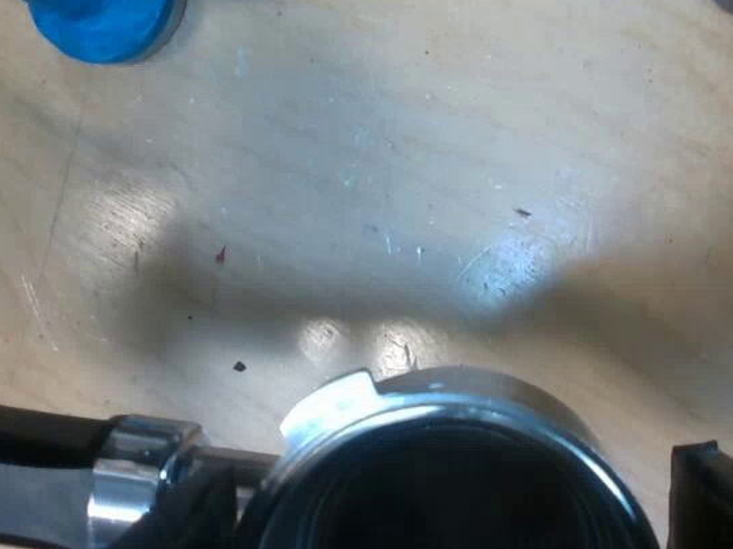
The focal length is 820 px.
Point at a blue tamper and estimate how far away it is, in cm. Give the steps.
Location: (93, 29)
Edge pixels: (38, 29), (175, 29)
Size in pixels = 175 - 38 = 137 px
True size ≈ 4.2 cm
Distance = focal length · true size / size in pixels = 820 · 4.2 / 137 = 25.1 cm
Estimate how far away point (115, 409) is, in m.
0.281
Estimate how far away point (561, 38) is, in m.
0.227
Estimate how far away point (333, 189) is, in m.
0.251
